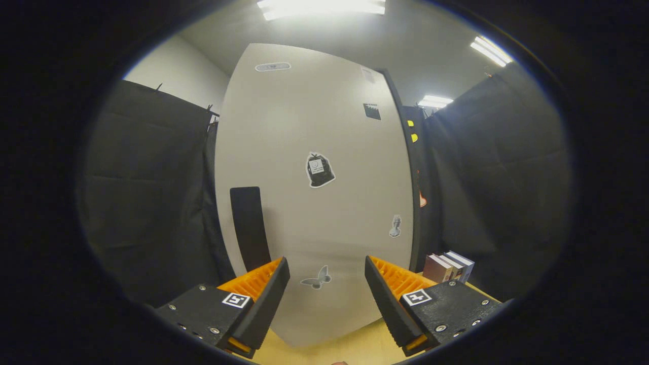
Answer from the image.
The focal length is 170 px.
- What depth does the camera see the point at [209, 216] at? I need it in m. Digits only.
= 0.786
- Which of the point at [432, 118] and the point at [403, 93] is at the greater distance from the camera?
= point at [403, 93]
- Of the two, the point at [194, 143] and the point at [195, 243], which one is farther back?
= point at [194, 143]
- What distance is the point at [224, 262] from the camera at? I need it in m. Digits only.
= 0.748
- Compute the depth of the point at [204, 153] in camera coordinates. I need it in m. Digits only.
= 0.886
- The point at [194, 143] is how far from the point at [195, 243]? I need it in m. Digits only.
= 0.731
- Distance from the point at [403, 93] to the point at [204, 153]? I need it in m. Digits only.
= 2.838
